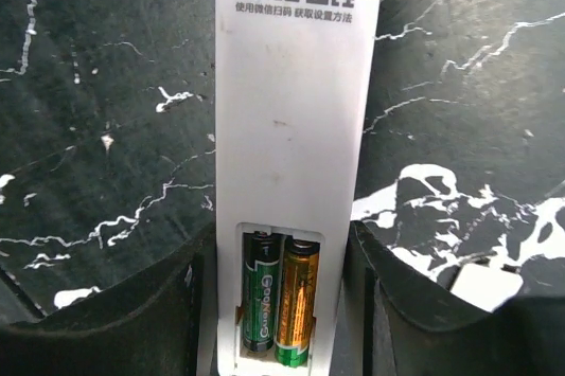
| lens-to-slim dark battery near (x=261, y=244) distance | 12cm |
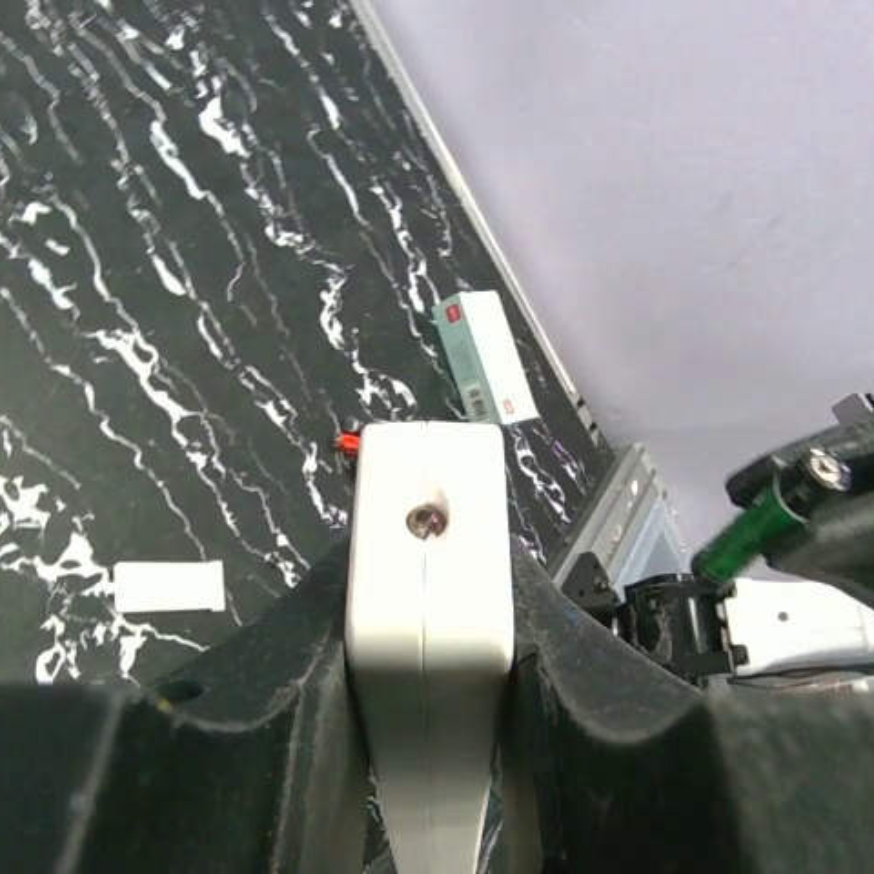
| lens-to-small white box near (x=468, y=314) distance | 63cm |
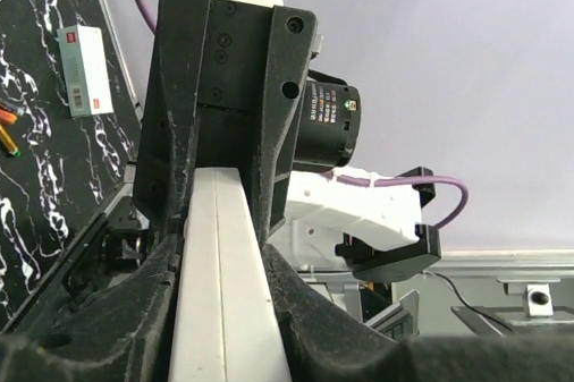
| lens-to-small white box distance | 61cm |
